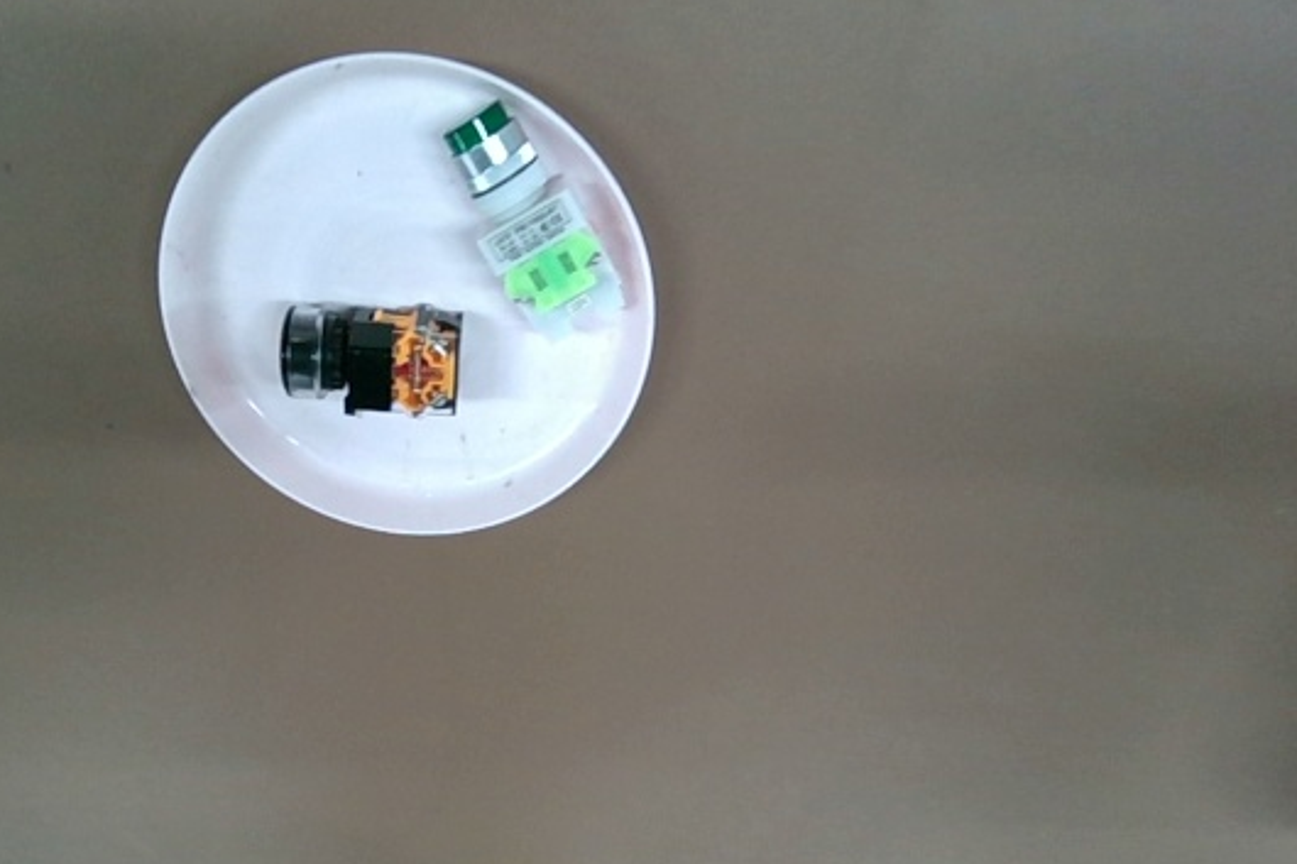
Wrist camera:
Q1. how wide would u say the white plate is
[centimeters]
A1. Approx. 18.5 centimetres

